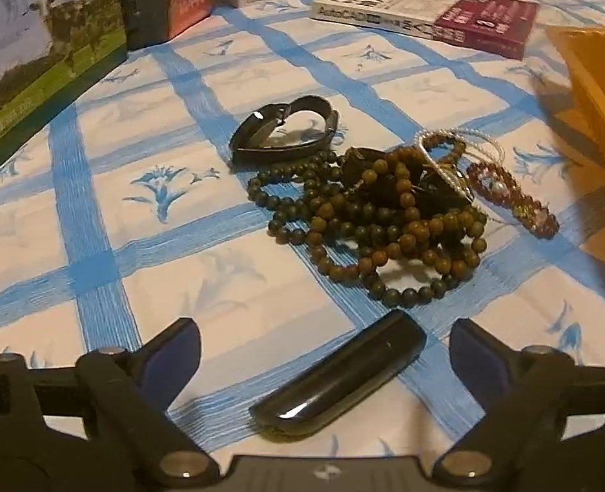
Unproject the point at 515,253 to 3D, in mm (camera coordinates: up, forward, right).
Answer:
(-6, 240, 114)

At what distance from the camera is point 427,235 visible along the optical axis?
22.0 cm

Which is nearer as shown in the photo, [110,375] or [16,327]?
[110,375]

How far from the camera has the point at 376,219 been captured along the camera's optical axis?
243 mm

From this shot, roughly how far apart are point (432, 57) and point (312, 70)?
0.12 meters

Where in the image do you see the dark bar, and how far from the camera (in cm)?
(339, 394), 17.8 cm

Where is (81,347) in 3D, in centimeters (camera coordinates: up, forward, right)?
(-5.0, 21.1, -10.6)

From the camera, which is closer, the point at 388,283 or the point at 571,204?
the point at 388,283

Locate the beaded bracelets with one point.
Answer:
(378, 212)

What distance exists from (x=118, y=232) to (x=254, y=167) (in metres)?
0.10

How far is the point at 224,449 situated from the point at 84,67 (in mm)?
391

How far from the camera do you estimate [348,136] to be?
0.33 metres

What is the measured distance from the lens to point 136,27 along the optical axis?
1.586 ft

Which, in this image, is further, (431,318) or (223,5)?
(223,5)

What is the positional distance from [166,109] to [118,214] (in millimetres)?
133

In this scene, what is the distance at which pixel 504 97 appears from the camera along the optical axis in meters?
0.37

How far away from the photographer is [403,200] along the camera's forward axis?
0.23 metres

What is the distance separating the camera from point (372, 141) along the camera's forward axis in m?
0.33

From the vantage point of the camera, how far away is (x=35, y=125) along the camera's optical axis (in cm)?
36.4
